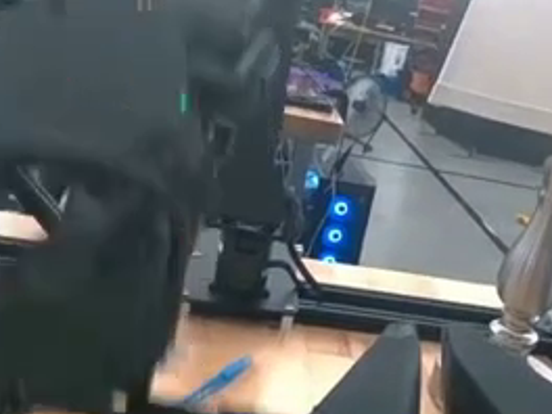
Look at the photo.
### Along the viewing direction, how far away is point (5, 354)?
26.1 cm

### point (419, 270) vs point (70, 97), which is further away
point (419, 270)

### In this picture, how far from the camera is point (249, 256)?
71.5 cm

